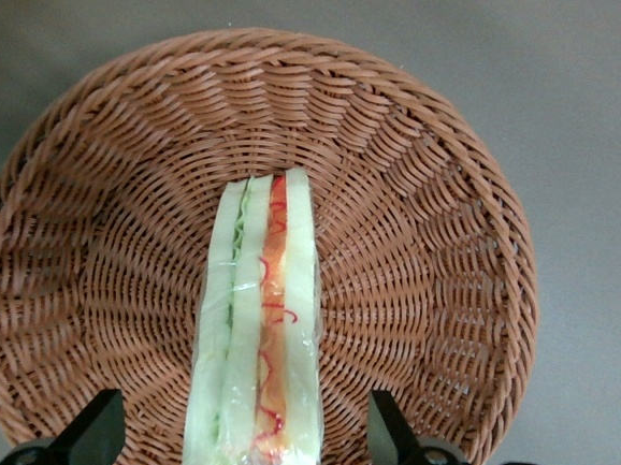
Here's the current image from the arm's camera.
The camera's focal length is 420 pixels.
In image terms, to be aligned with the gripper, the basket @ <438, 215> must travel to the left.
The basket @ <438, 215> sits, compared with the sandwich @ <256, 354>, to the right in the photo.
